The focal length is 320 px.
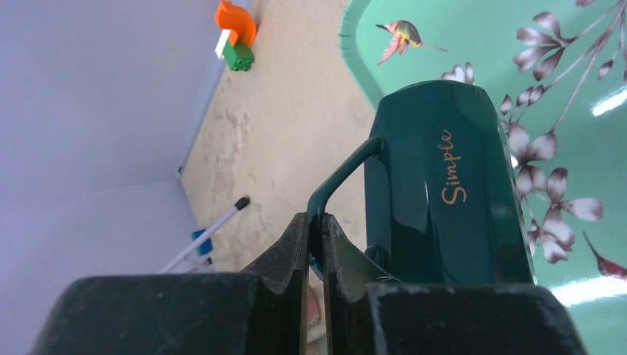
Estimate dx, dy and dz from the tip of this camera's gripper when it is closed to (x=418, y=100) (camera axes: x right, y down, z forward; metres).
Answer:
(0.050, -0.066, 0.008)

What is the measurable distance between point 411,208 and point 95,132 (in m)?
0.70

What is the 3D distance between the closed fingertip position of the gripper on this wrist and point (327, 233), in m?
0.03

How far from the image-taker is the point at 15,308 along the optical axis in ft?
2.20

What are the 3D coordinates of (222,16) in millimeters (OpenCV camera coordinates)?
(-134, -227, 437)

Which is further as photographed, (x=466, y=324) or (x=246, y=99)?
(x=246, y=99)

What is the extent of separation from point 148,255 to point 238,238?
0.32m

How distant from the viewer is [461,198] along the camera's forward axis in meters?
0.14

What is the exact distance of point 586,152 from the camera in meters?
0.22

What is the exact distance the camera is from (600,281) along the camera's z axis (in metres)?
0.23

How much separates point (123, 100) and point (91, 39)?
0.499ft

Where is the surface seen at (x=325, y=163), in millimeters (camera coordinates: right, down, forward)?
(8, -24, 435)

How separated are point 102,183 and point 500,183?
3.047ft

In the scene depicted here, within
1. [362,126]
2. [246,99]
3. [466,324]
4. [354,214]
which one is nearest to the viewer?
[466,324]

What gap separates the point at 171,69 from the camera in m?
0.58

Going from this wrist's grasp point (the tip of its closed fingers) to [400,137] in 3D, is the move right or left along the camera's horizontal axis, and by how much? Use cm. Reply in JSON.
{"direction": "right", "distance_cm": 4.1}

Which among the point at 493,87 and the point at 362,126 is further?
the point at 362,126

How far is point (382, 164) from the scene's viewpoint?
16.1 centimetres

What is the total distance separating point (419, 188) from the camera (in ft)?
0.47

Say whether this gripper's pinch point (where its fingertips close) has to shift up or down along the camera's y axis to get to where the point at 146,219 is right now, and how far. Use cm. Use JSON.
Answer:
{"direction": "down", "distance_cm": 7.7}

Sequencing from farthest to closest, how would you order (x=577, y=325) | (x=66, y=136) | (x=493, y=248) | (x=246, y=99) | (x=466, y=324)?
(x=66, y=136) → (x=246, y=99) → (x=577, y=325) → (x=493, y=248) → (x=466, y=324)

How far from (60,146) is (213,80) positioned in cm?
32.8

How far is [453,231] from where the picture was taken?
5.24 inches

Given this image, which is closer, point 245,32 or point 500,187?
point 500,187

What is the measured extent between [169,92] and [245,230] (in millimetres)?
313

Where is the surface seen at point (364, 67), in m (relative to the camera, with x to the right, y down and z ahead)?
(0.049, -0.124, 0.347)

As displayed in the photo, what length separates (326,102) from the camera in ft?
1.34
